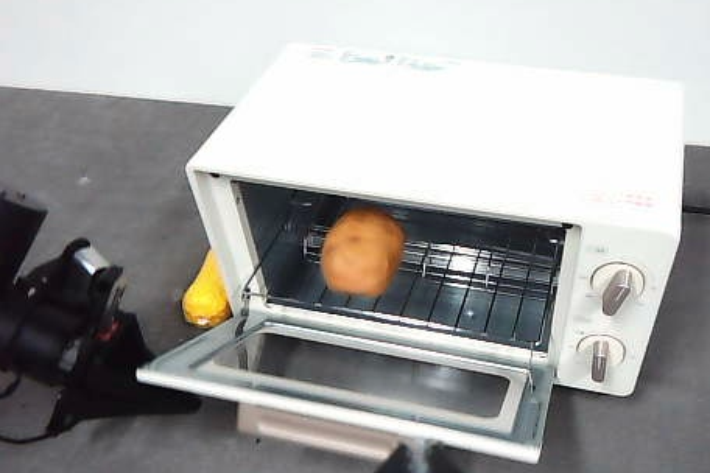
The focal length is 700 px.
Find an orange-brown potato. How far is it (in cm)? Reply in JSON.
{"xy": [365, 251], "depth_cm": 54.4}
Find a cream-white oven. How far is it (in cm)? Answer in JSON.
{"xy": [456, 109], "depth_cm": 56.6}
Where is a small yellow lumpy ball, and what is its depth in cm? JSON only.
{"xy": [207, 290], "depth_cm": 65.9}
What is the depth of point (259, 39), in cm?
89.0
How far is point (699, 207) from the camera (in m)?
0.799
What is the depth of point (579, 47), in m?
0.818
